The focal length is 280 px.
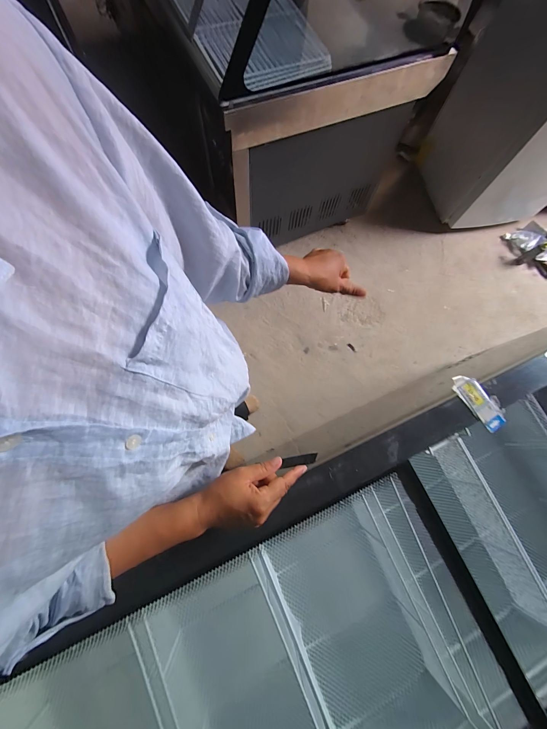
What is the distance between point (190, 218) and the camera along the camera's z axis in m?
0.297

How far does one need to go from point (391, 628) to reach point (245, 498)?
0.831m

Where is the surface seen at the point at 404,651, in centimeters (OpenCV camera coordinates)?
(35.0, 76.7, 74.9)

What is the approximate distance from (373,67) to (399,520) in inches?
54.42

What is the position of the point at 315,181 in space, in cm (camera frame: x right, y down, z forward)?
(18.0, -79.0, 121.0)

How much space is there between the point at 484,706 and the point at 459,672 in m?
0.061

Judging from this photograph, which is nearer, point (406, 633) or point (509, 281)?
point (406, 633)

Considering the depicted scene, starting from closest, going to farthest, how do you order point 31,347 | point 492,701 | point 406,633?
point 31,347 → point 492,701 → point 406,633

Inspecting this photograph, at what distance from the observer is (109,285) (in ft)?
0.581

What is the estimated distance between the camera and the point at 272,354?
1.373 metres

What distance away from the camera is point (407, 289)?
1.496 m

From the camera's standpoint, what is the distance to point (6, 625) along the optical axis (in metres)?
0.188

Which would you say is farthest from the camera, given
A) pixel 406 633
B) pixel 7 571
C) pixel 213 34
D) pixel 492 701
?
pixel 213 34

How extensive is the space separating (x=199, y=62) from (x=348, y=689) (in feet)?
5.813

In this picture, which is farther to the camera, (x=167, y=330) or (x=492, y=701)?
(x=492, y=701)

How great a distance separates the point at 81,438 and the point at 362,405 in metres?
1.245

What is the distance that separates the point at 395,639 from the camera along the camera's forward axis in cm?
78.4

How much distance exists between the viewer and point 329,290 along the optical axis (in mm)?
488

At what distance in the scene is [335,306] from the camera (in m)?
1.421

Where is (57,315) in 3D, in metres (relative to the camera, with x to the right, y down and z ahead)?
(-0.119, -0.027, 0.154)

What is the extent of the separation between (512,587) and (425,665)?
30.2 cm

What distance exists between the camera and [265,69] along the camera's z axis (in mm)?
836

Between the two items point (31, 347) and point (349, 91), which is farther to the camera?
point (349, 91)
